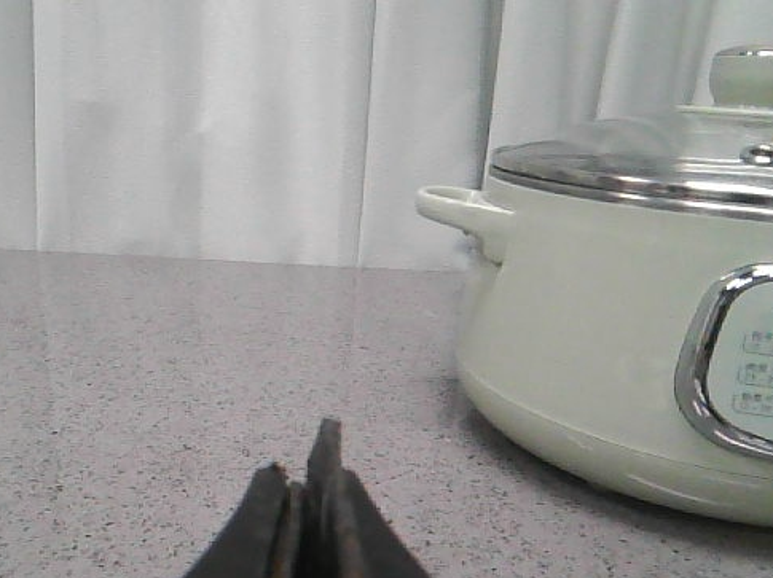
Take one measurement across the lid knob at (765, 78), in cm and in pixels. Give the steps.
Real size ≈ 2.7 cm
Opposite edges: (765, 46), (765, 109)
Size in the image = 109 - 46 = 63 px
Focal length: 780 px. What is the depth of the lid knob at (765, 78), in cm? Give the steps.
Distance = focal length × real size / size in the image = 780 × 2.7 / 63 = 33.4 cm
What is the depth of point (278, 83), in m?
0.731
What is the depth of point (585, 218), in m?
0.316
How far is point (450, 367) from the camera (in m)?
0.508
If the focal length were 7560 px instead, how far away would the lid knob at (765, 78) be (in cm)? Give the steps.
Distance = focal length × real size / size in the image = 7560 × 2.7 / 63 = 324.0 cm
